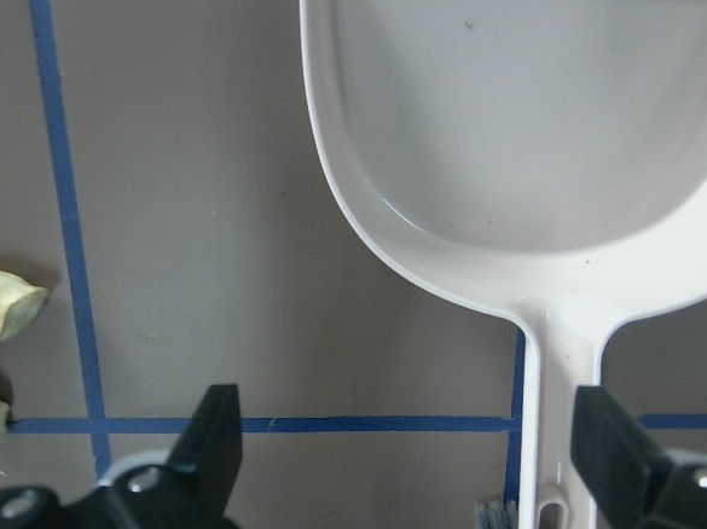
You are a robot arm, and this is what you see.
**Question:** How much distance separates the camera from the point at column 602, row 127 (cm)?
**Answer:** 27.4 centimeters.

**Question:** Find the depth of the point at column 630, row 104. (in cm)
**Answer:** 27.2 centimeters.

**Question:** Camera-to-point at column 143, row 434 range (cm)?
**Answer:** 31.0 centimeters.

